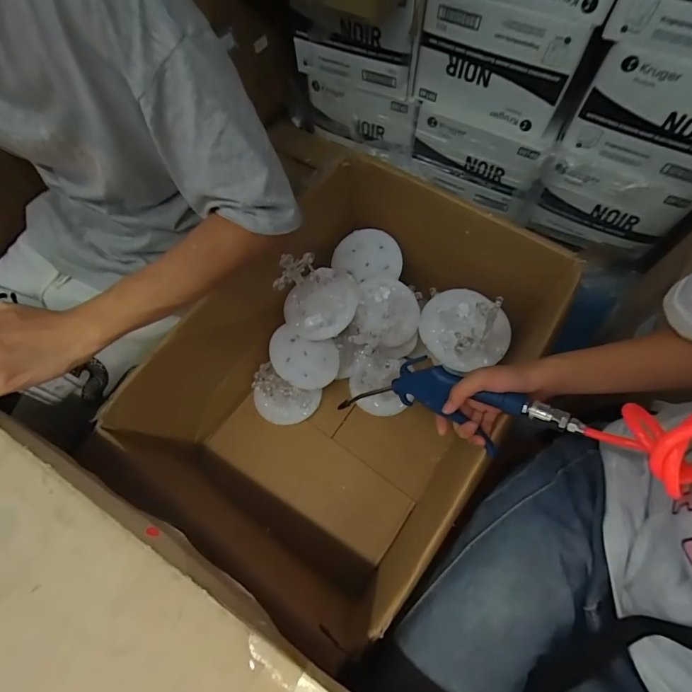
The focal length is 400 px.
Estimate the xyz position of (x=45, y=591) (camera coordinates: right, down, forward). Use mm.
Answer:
(-220, 179, 290)

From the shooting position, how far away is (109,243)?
1.905ft

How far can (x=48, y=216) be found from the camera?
0.622m

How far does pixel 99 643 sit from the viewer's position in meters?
0.277

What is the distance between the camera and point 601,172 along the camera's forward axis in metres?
1.005

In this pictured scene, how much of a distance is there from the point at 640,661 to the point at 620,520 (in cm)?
13.7

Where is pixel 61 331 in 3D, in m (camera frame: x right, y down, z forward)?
(-0.268, -0.014, 0.373)

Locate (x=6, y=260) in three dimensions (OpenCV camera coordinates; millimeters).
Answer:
(-565, -142, 658)

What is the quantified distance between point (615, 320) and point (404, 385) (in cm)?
89.2

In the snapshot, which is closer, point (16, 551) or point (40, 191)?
point (16, 551)

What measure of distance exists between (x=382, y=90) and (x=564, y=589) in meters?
1.304

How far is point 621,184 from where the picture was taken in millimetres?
1002

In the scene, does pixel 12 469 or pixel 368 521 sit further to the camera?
pixel 368 521

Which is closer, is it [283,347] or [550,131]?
[283,347]

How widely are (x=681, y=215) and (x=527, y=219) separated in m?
0.365

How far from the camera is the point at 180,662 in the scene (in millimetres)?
270

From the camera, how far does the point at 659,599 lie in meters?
0.353

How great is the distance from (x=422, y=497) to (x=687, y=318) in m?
0.480

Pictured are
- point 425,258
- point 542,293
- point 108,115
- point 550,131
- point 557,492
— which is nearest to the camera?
point 108,115

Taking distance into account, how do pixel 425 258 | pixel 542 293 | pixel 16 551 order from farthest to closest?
pixel 425 258 > pixel 542 293 > pixel 16 551

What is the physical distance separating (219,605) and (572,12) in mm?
1151

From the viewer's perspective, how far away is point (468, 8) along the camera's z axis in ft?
3.167

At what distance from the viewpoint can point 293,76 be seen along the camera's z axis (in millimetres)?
1359
